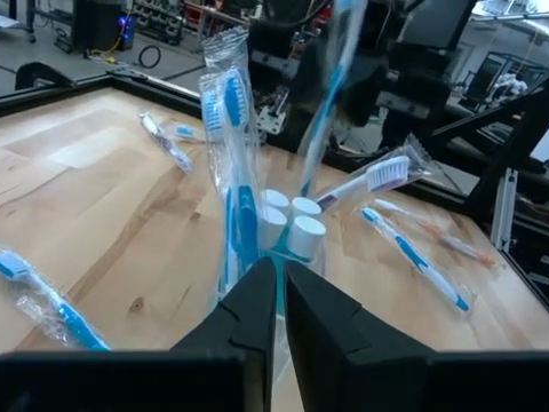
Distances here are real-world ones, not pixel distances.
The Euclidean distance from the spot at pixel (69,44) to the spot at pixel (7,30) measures 65.1 cm.
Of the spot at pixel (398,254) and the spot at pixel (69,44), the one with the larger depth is the spot at pixel (69,44).
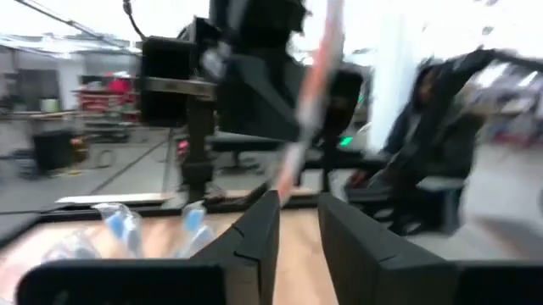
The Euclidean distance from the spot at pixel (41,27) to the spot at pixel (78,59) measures 65.2 cm.
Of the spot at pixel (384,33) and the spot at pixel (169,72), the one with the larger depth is the spot at pixel (384,33).
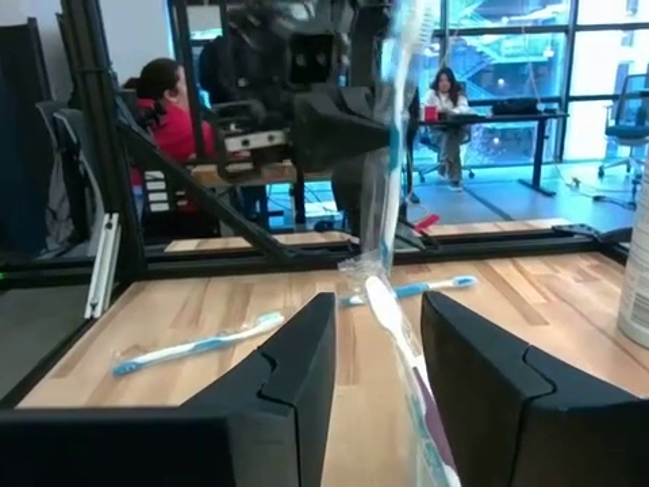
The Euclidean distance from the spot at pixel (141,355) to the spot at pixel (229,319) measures 10.5 cm.
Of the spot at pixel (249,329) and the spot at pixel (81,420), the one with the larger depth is the spot at pixel (249,329).
